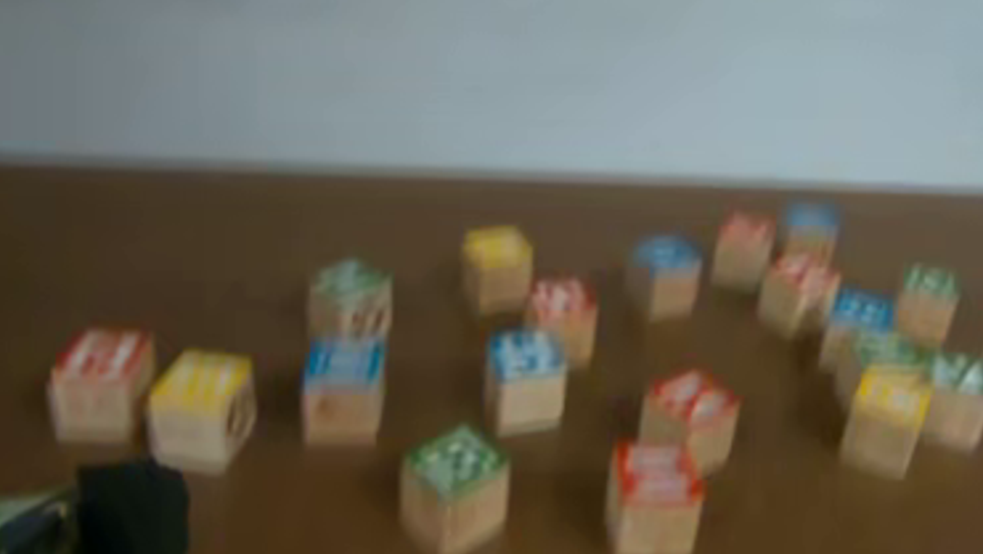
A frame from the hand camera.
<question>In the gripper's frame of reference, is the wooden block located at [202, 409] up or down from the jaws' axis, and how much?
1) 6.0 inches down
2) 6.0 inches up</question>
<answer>1) 6.0 inches down</answer>
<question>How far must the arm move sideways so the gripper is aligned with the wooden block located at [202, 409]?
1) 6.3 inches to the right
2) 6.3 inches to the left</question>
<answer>2) 6.3 inches to the left</answer>
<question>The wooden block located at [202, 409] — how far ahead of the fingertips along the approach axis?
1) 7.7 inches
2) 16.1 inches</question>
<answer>1) 7.7 inches</answer>
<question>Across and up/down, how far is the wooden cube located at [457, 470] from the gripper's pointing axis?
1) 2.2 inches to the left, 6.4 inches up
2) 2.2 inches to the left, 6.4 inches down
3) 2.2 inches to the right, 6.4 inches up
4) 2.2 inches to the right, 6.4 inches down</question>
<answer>2) 2.2 inches to the left, 6.4 inches down</answer>
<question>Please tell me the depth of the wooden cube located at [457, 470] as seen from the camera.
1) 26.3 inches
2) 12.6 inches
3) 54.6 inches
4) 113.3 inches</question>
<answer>2) 12.6 inches</answer>
